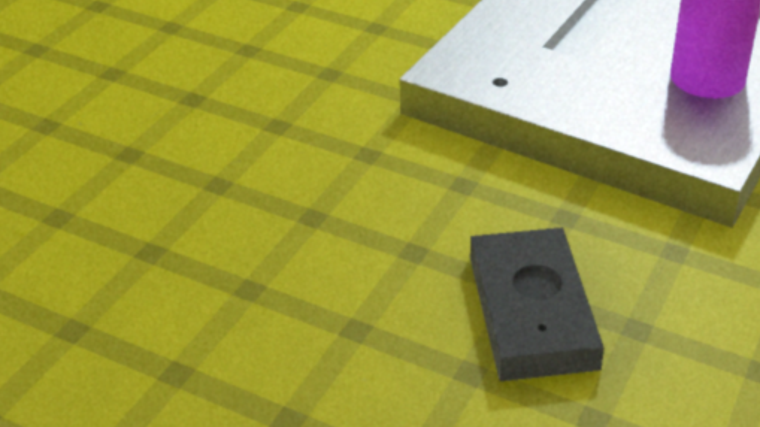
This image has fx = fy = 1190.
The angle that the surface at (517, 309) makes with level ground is 0 degrees.
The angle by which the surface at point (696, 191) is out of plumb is 0 degrees.
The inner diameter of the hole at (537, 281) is 22 millimeters.
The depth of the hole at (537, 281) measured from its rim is 4 millimeters.
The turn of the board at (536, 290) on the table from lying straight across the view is 84 degrees.
